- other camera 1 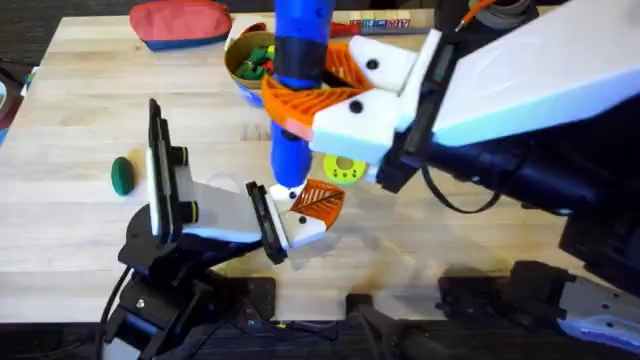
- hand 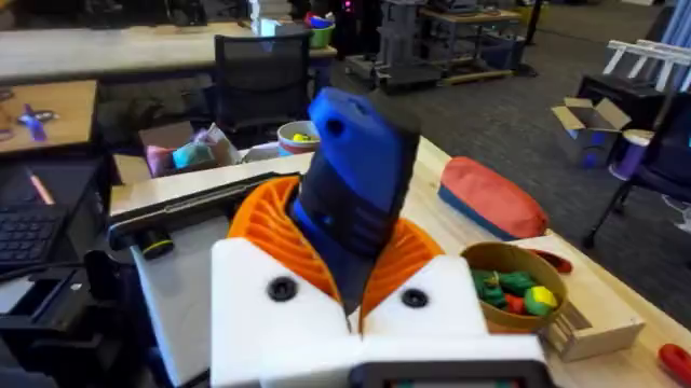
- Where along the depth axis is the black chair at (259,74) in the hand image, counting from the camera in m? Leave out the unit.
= 1.92
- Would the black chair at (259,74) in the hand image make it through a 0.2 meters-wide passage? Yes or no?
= No.
